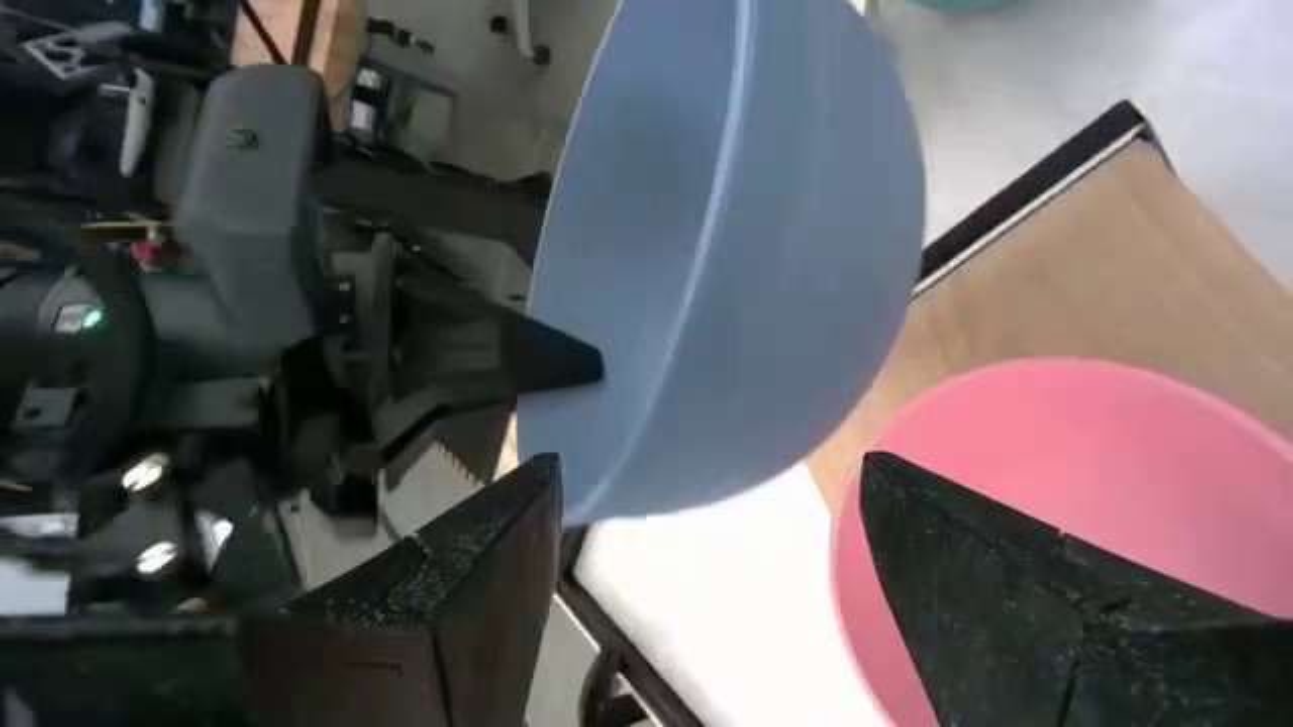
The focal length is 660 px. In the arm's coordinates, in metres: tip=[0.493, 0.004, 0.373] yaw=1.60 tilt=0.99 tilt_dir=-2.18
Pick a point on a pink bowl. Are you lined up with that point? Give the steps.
Pink bowl: at (1116, 453)
Where the gripper would land if lowered vertically: (1120, 484)
Offset right in the picture ≈ 0.004 m
Offset up in the picture ≈ 0.011 m
Picture right, in the arm's axes = (cos(yaw), sin(yaw)) = (cos(1.60), sin(1.60)) = (-0.029, 1.000)
Picture up, in the arm's axes = (-sin(yaw), cos(yaw)) = (-1.000, -0.029)
Move = offset right × picture right + offset up × picture up = 0.004 × (-0.029, 1.000) + 0.011 × (-1.000, -0.029) = (-0.011, 0.004) m
Goal = tip + move = (0.493, 0.004) + (-0.011, 0.004) = (0.482, 0.008) m
Length of the move = √((-0.011)² + 0.004²) = 0.012 m
Lined up (within 0.02 m)? 0.012 < 0.02, so yes
